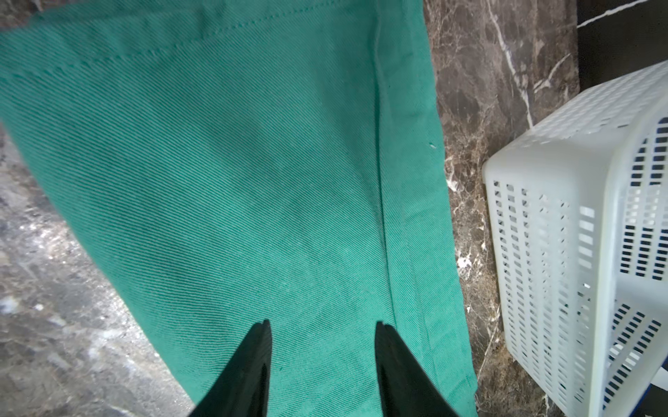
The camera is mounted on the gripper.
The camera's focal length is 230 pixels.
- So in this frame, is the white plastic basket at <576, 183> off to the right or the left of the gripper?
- right
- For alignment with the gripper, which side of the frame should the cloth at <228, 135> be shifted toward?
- right
